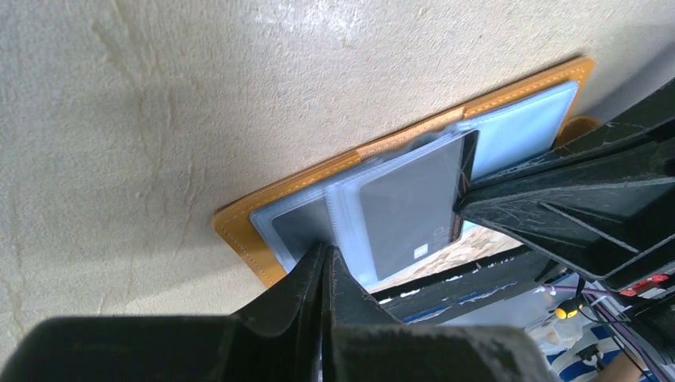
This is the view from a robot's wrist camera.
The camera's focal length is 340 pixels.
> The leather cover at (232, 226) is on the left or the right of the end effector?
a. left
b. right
a
